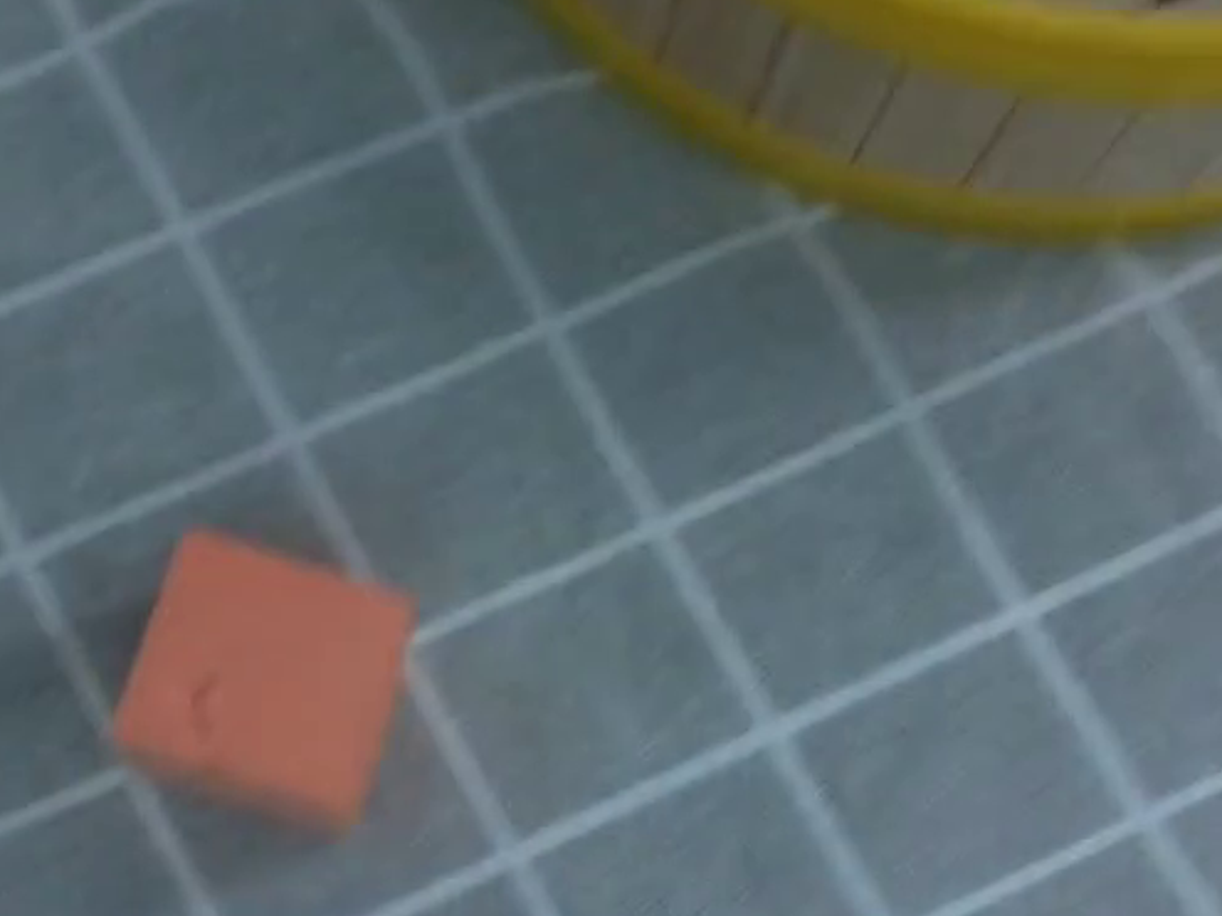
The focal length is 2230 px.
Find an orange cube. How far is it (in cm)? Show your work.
Pixel: (265, 677)
Opposite edges: (140, 641), (394, 723)
Size in pixels = √((394 − 140)² + (723 − 641)²) = 267 px
True size ≈ 3.9 cm
Depth = focal length × true size / size in pixels = 2230 × 3.9 / 267 = 32.6 cm
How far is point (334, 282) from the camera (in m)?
0.381
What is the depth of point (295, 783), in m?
0.326
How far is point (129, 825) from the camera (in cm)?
35.6
